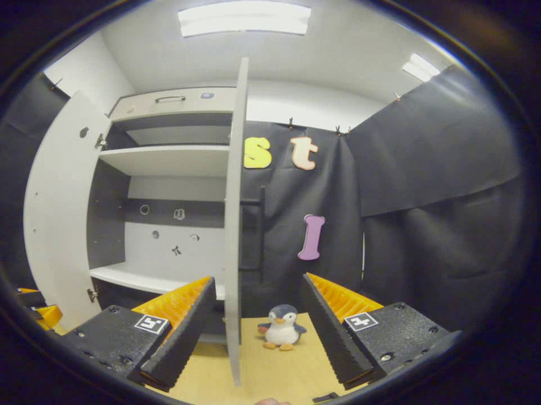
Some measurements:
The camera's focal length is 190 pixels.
| the toy penguin at (x=282, y=334)–pixel (x=129, y=125) distance | 41.4 inches |
| pixel (x=105, y=261) to pixel (x=249, y=177) dist | 34.8 inches |
| more distant: pixel (x=129, y=125) or pixel (x=258, y=111) | pixel (x=258, y=111) |
| the toy penguin at (x=282, y=334) depth estimate | 19.9 inches |
| camera range to pixel (x=105, y=261) | 16.4 inches |
| farther item, pixel (x=372, y=102) vs pixel (x=355, y=225) | pixel (x=372, y=102) |
| pixel (x=249, y=177) depth value | 40.7 inches |
| measured depth of pixel (x=123, y=187) | 22.3 inches |
